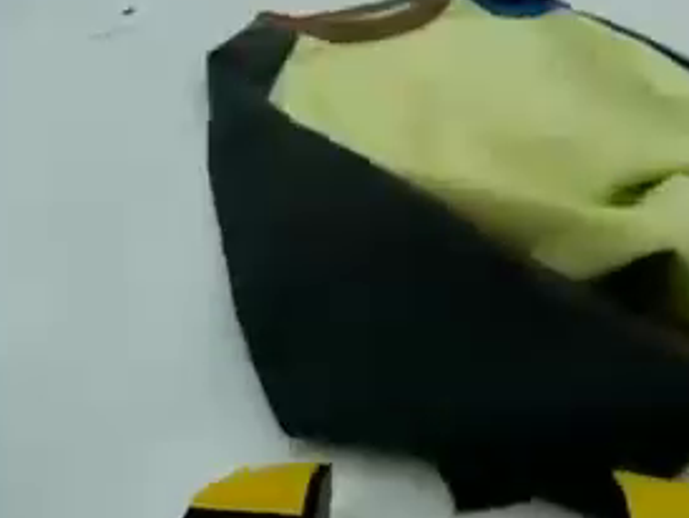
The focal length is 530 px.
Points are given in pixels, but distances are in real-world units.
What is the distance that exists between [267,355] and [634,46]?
0.910ft

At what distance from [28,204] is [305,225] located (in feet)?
0.47

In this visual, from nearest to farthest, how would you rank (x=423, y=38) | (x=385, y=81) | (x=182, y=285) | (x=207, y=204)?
(x=182, y=285) → (x=207, y=204) → (x=385, y=81) → (x=423, y=38)

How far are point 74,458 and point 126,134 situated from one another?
0.525 feet

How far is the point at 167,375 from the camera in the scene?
0.565 feet

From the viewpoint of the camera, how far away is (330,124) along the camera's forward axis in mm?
246

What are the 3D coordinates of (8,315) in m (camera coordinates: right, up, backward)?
(-0.139, -0.023, -0.186)

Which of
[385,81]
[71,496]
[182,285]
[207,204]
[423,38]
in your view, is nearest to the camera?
[71,496]

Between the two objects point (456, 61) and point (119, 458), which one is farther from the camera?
point (456, 61)

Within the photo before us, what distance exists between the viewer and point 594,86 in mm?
276

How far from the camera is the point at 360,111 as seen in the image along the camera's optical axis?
0.25m

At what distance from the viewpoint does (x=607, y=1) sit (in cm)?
37.4

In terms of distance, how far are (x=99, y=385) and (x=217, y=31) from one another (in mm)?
235

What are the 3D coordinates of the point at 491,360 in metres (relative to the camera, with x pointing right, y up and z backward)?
(0.040, -0.029, -0.142)

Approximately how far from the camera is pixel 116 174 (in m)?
0.23

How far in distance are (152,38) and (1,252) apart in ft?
0.58

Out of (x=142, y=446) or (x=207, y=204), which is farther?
(x=207, y=204)

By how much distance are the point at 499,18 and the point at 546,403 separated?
28.2 centimetres

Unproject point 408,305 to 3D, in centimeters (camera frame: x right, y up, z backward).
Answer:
(1.9, -1.4, -15.9)

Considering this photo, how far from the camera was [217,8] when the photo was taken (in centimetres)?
33.6

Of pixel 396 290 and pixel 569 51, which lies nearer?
pixel 396 290

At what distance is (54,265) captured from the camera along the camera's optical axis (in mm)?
201

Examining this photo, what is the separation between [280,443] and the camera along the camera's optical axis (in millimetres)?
158
